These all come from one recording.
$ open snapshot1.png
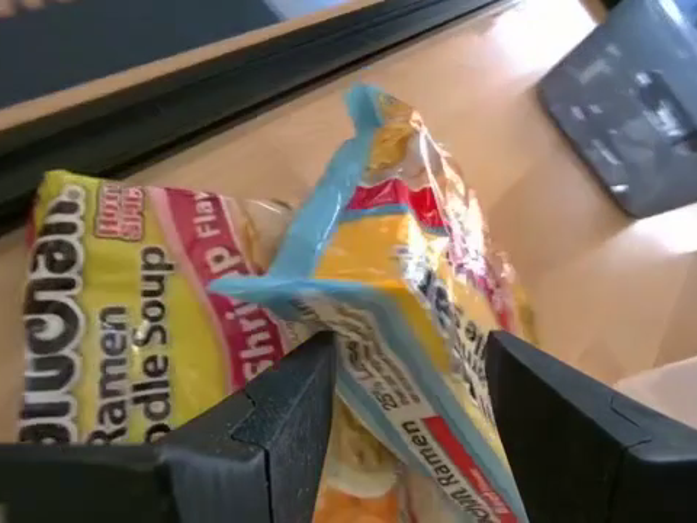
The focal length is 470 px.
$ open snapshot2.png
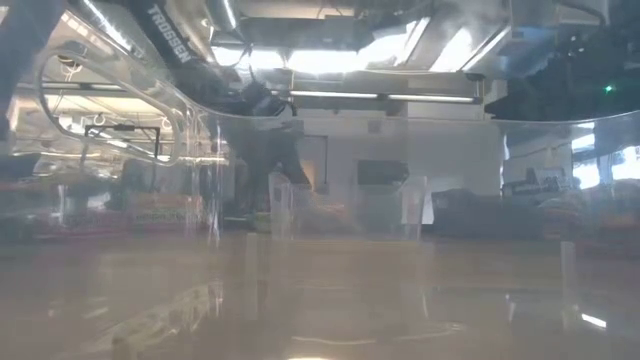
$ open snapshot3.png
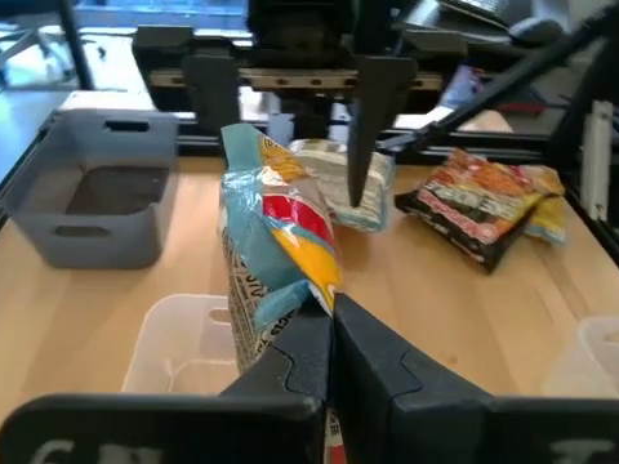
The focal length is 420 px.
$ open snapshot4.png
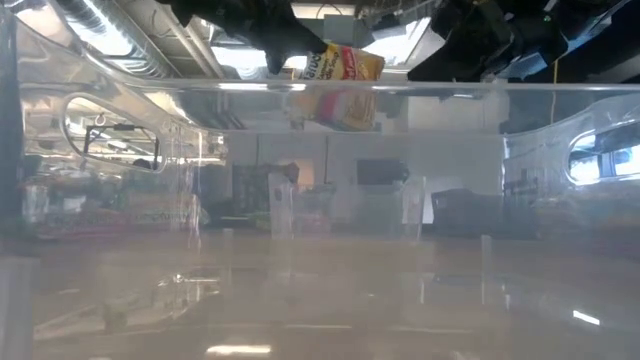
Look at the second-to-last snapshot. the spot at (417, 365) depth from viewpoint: 7 centimeters
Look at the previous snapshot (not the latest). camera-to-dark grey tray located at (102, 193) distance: 50 centimeters
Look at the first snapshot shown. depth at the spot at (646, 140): 28 centimeters
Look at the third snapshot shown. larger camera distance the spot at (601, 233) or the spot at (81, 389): The spot at (601, 233)
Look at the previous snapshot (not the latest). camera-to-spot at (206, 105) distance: 23 centimeters
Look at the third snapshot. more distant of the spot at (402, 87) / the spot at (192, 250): The spot at (192, 250)
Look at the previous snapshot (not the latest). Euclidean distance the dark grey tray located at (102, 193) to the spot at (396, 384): 52 centimeters
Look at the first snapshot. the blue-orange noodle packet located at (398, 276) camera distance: 10 centimeters
